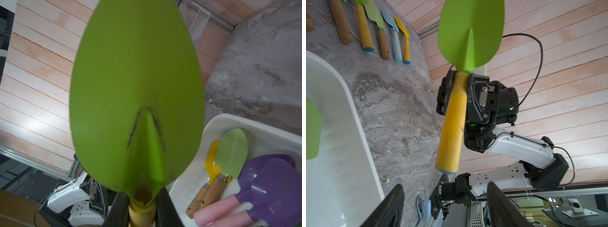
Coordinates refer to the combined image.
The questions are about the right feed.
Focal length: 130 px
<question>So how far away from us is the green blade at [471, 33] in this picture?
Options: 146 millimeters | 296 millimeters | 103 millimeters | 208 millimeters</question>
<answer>146 millimeters</answer>
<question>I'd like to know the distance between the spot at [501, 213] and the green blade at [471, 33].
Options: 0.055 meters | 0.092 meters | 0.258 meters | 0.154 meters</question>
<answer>0.154 meters</answer>
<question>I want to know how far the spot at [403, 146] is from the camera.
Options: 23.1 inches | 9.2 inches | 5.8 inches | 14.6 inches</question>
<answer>14.6 inches</answer>
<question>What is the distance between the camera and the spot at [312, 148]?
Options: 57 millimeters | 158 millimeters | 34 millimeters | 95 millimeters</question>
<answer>158 millimeters</answer>
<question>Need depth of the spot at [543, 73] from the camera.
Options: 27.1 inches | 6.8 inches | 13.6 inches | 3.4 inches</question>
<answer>27.1 inches</answer>
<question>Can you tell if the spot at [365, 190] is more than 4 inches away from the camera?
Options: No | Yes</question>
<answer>Yes</answer>
